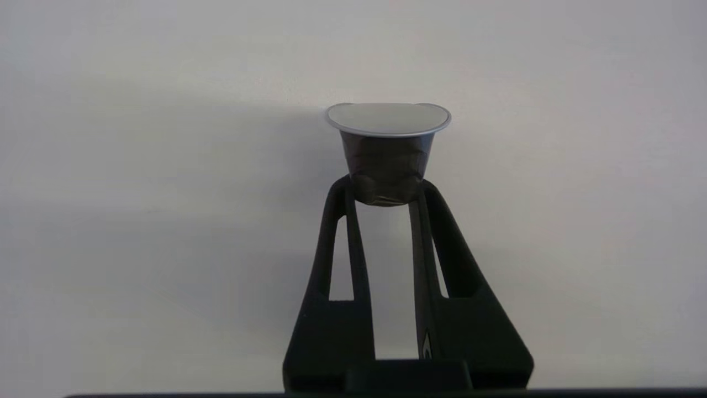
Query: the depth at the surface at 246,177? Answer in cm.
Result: roughly 15.1 cm
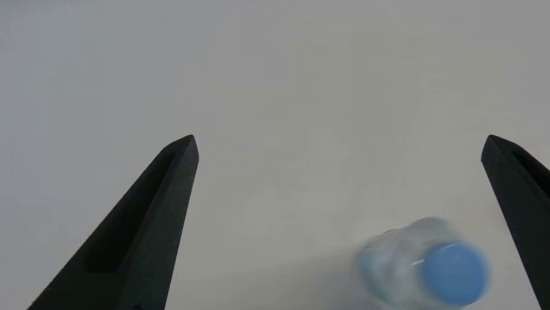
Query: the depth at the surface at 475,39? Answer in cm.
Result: roughly 40.9 cm
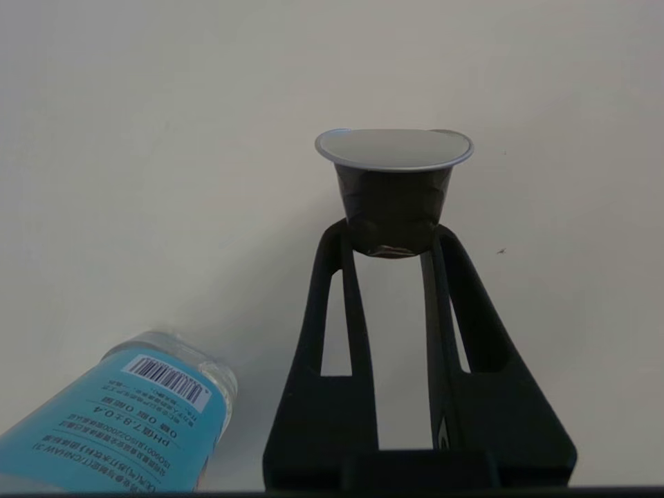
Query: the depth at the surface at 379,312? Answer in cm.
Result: roughly 20.5 cm
